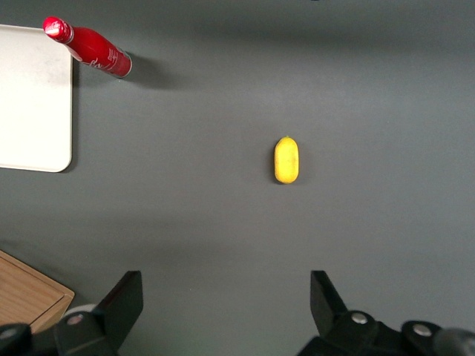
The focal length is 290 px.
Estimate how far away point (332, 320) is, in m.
0.102
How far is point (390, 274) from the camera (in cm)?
60.2
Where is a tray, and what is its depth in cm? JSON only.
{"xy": [33, 97], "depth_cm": 54.5}
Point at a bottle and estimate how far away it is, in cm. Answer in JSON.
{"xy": [93, 47], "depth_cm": 40.9}
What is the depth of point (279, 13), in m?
0.531
